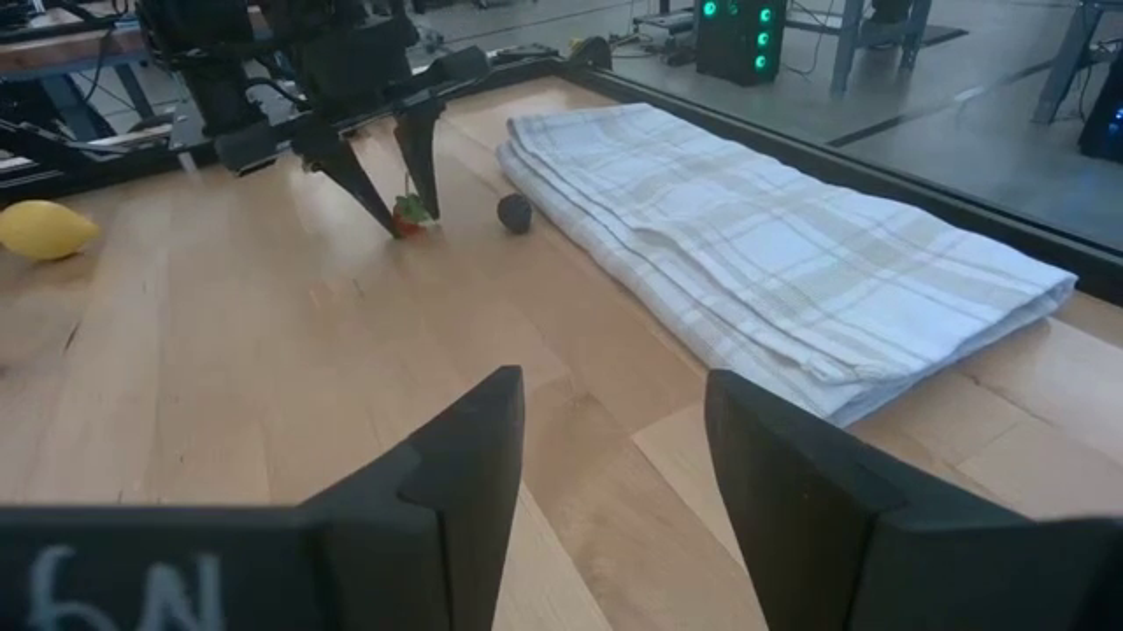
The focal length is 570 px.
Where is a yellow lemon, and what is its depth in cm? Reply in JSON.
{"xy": [44, 230], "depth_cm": 41.6}
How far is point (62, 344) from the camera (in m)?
0.343
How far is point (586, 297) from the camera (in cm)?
32.8
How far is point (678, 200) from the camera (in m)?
0.363
